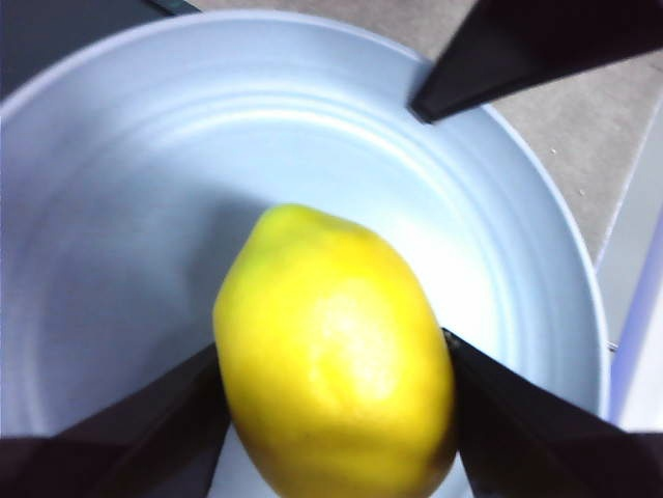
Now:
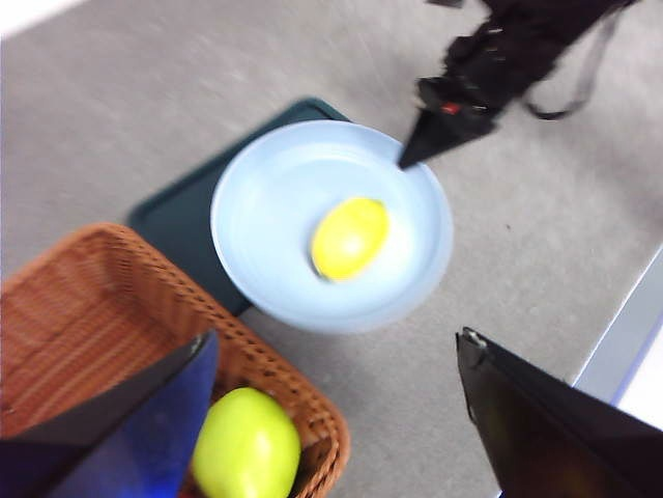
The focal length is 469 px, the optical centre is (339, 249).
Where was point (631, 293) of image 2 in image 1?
[614, 212]
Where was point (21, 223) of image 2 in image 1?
out of view
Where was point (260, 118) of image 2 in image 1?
out of view
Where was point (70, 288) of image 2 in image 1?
out of view
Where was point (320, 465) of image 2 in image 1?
out of view
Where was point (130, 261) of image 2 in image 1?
out of view
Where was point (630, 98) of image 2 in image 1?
out of view
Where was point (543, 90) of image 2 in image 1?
out of view
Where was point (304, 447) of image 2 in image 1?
out of view
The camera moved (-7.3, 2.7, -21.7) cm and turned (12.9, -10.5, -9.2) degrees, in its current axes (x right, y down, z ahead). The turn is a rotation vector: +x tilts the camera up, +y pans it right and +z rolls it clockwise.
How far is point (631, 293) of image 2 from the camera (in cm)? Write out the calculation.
In image 1: (614, 212)
Lens distortion: small
Corrected for the turn = (614, 212) rotated by (-12.9, 10.5, 9.2) degrees = (746, 380)
Shift in x = 746 − 631 = 115 px
Pixels from centre = 746 − 339 = 407 px
Depth = (focal length × move right − pixels from centre × move ahead) / shift = (469 × (-7.3) − 407 × (-21.7)) / 115 = (-3423.7 − (-8831.9)) / 115 = 5408.2 / 115 = 47.0 cm
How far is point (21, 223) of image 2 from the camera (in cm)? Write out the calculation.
In image 1: out of view, so can't triangulate
Estimated depth ≈ 48.2 cm
